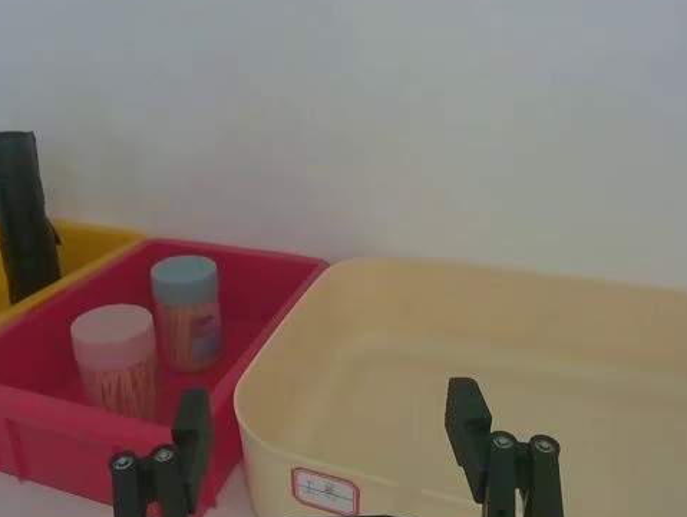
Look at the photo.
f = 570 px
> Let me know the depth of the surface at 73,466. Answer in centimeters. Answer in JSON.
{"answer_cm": 30.7}
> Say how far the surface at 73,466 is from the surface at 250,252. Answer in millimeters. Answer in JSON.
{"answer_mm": 232}
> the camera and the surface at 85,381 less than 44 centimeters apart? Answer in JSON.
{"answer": true}
